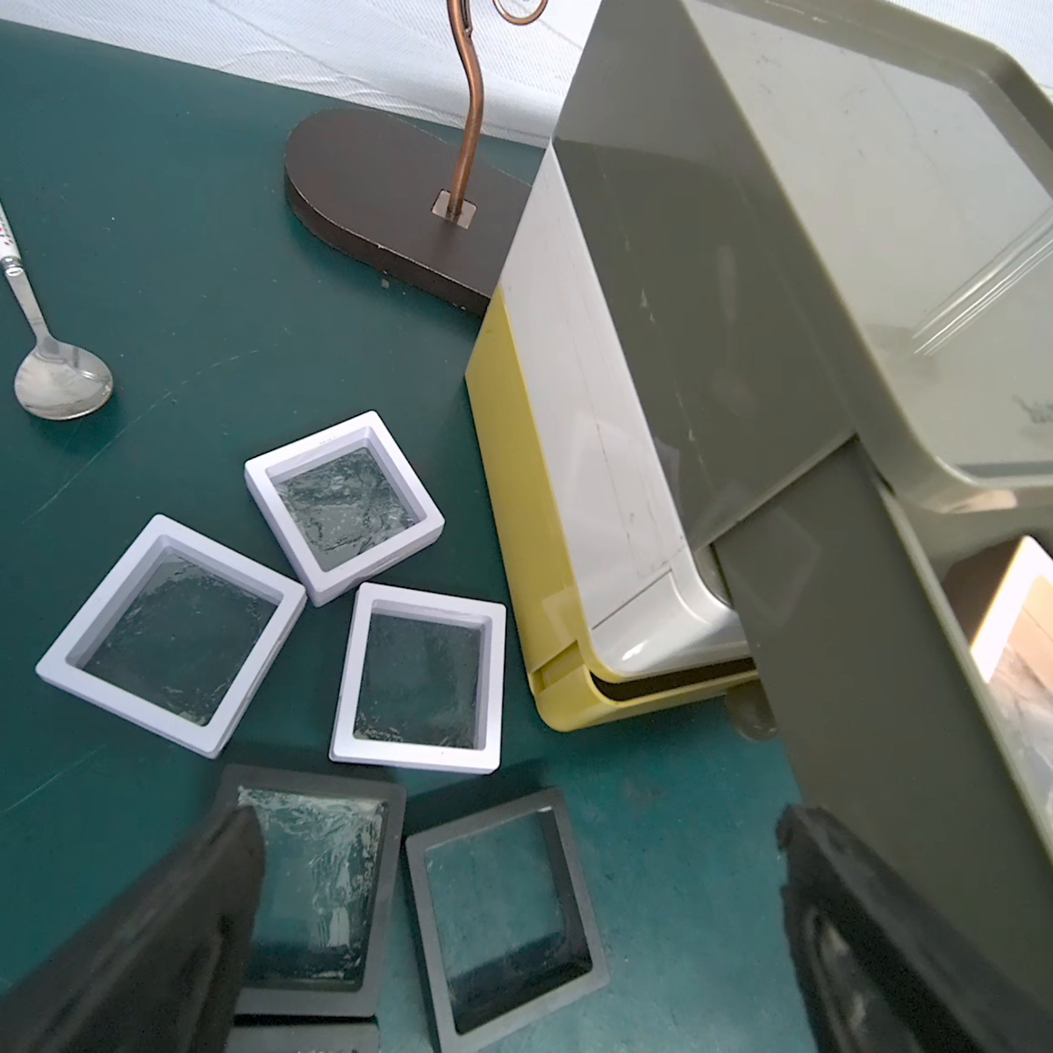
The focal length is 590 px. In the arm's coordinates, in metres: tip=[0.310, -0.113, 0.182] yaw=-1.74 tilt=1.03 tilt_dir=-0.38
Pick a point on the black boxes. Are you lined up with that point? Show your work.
Black boxes: at (503, 922)
Where the gripper would land if lowered straight down: (389, 862)
Gap right in the picture ≈ 0.049 m
Gap up in the picture ≈ -0.019 m
Picture right, in the arm's axes = (cos(yaw), sin(yaw)) = (cos(-1.74), sin(-1.74)) = (-0.168, -0.986)
Picture up, in the arm's axes = (-sin(yaw), cos(yaw)) = (0.986, -0.168)
Move = gap right * picture right + gap up * picture up = 0.049 * (-0.168, -0.986) + (-0.019) * (0.986, -0.168) = (-0.027, -0.045) m
Goal = tip + move = (0.310, -0.113) + (-0.027, -0.045) = (0.283, -0.158) m
Distance to move = sqrt((-0.027)^2 + (-0.045)^2) = 0.052 m
Lined up (within 0.02 m)? 0.052 >= 0.02, so no
